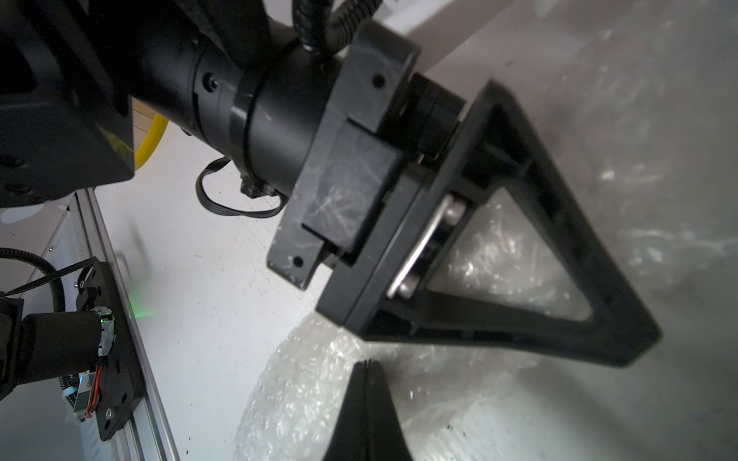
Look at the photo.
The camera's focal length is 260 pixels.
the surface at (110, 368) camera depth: 29 centimeters
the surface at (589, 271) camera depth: 6 centimeters
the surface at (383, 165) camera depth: 6 centimeters
